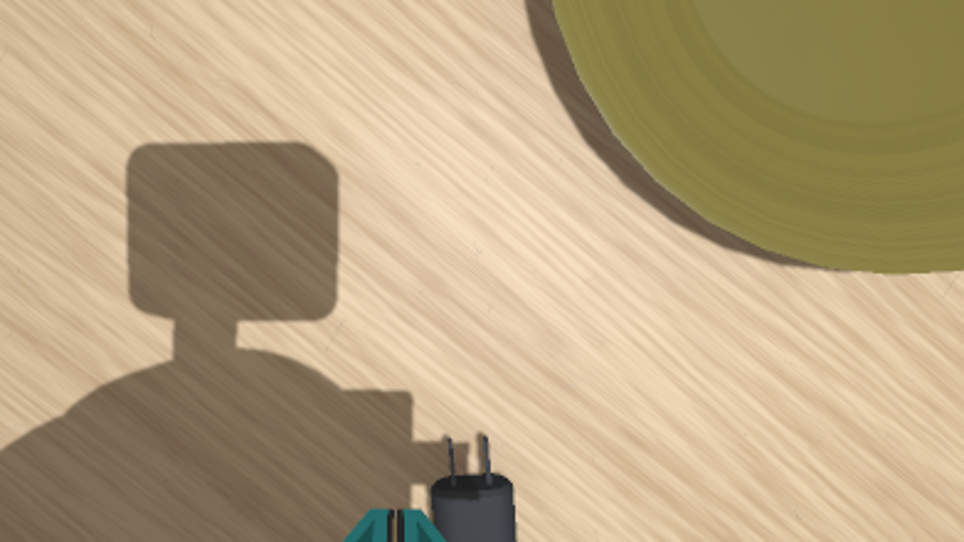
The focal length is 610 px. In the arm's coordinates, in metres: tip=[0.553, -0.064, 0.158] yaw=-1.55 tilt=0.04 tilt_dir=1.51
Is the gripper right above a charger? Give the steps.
Charger: pixel (477, 513)
Going straight down, the gripper lands at: (408, 391)
Gap right in the image ≈ 0.025 m
Gap up in the image ≈ -0.039 m
Image right, in the arm's axes = (cos(yaw), sin(yaw)) = (cos(-1.55), sin(-1.55)) = (0.021, -1.000)
Image up, in the arm's axes = (-sin(yaw), cos(yaw)) = (1.000, 0.021)
Move = gap right * image right + gap up * image up = 0.025 * (0.021, -1.000) + (-0.039) * (1.000, 0.021) = (-0.038, -0.026) m
New position = tip + move = (0.553, -0.064) + (-0.038, -0.026) = (0.515, -0.090) m
Length of the move = sqrt((-0.038)^2 + (-0.026)^2) = 0.046 m
Lined up (within 0.02 m)? 0.046 >= 0.02, so no
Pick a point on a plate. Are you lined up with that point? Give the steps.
Plate: pixel (800, 38)
Going straight down, the gripper lands at: (408, 391)
Gap right in the image ≈ 0.126 m
Gap up in the image ≈ 0.123 m
Image right, in the arm's axes = (cos(yaw), sin(yaw)) = (cos(-1.55), sin(-1.55)) = (0.021, -1.000)
Image up, in the arm's axes = (-sin(yaw), cos(yaw)) = (1.000, 0.021)
Move = gap right * image right + gap up * image up = 0.126 * (0.021, -1.000) + 0.123 * (1.000, 0.021) = (0.126, -0.123) m
New position = tip + move = (0.553, -0.064) + (0.126, -0.123) = (0.679, -0.187) m
Length of the move = sqrt(0.126^2 + (-0.123)^2) = 0.176 m
Lined up (within 0.02 m)? 0.176 >= 0.02, so no
